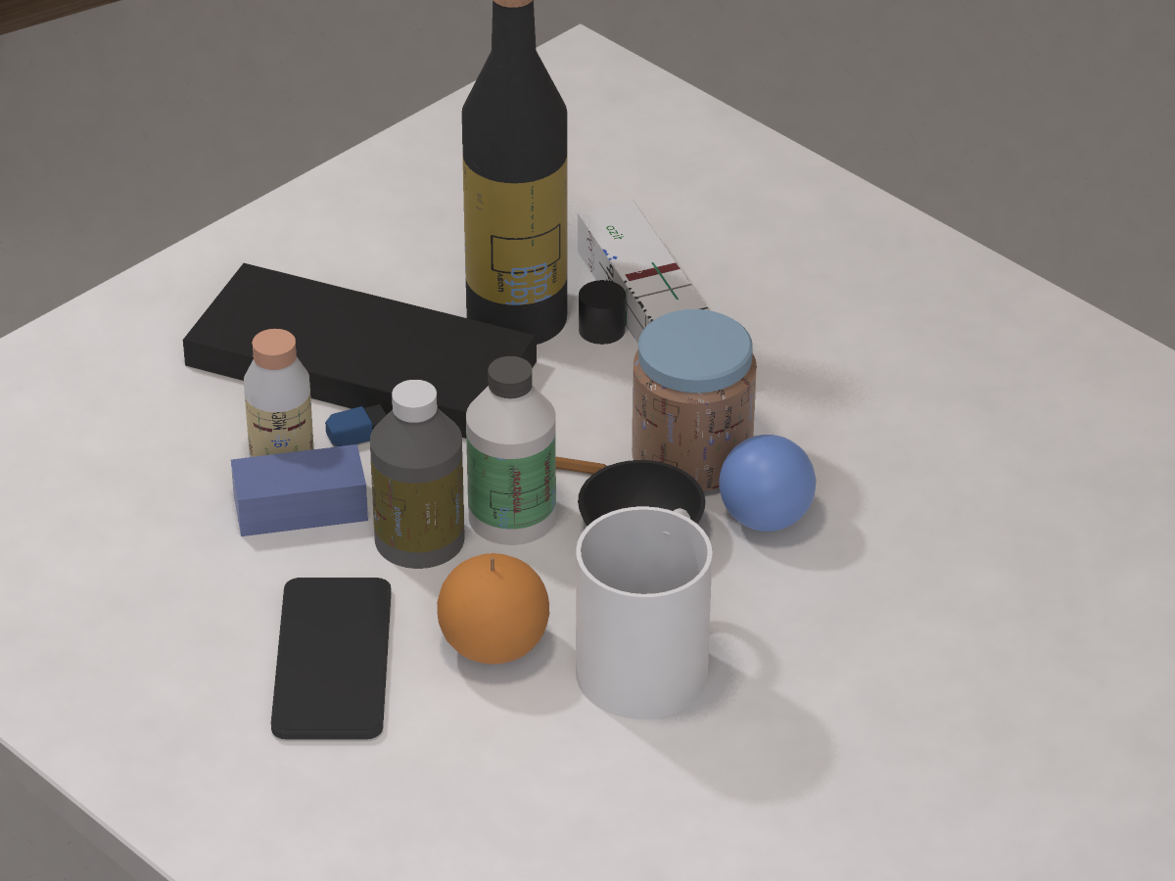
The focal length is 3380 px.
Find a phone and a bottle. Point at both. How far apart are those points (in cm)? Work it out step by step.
Phone: pixel (332, 659), depth ≈ 225.0 cm
Bottle: pixel (417, 480), depth ≈ 228.0 cm
Difference across the image ≈ 13.1 cm
Depth difference = 228.0 − 225.0 = 3.0 cm
Total distance = √(difference across the image² + depth difference²) = √(13.1² + 3.0²) = 13.4 cm
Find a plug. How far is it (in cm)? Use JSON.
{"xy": [353, 425], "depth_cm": 242.4}
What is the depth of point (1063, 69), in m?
4.049
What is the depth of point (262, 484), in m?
2.348
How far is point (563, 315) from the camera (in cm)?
253.2
